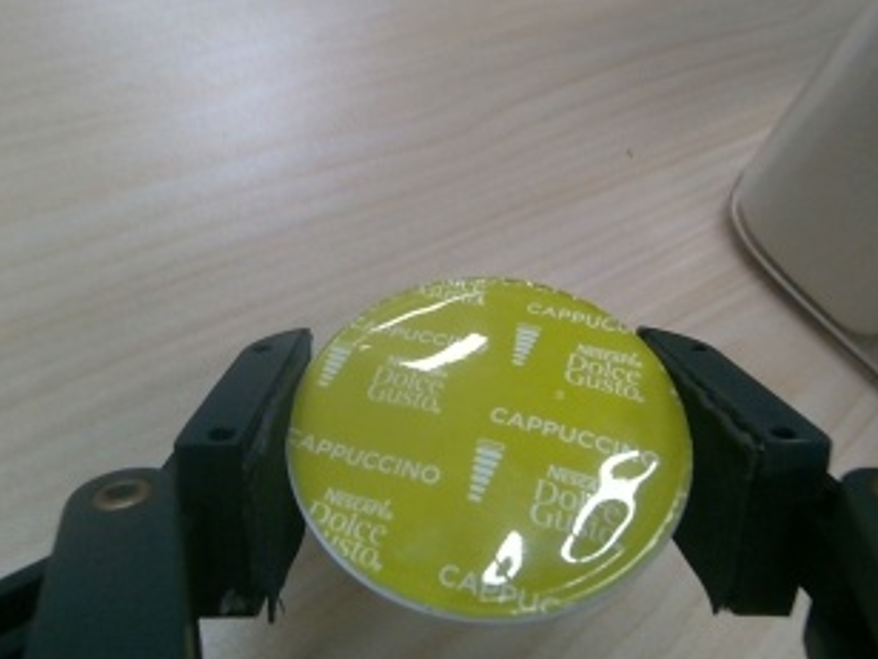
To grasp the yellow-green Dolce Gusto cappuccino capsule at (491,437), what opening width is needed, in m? Maybe 0.051 m.
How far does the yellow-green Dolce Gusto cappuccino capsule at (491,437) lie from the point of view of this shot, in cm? Looks like 8.0 cm.
